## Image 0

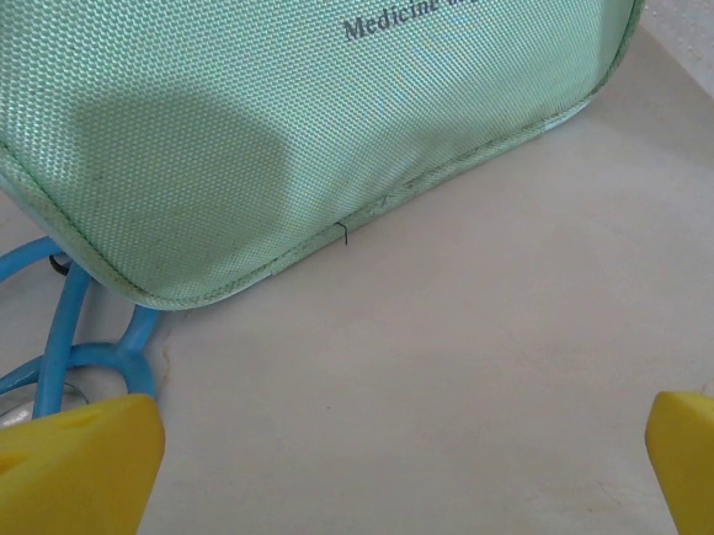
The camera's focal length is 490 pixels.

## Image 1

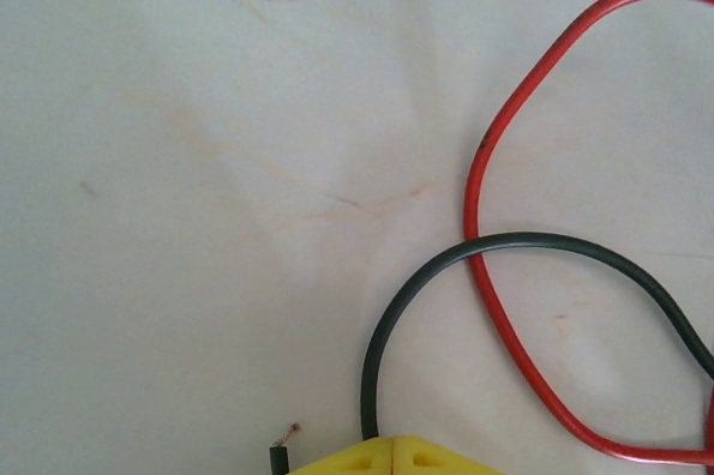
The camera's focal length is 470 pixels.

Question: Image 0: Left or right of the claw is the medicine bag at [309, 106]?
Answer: left

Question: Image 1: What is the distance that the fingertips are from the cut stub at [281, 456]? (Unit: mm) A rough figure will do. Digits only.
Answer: 22

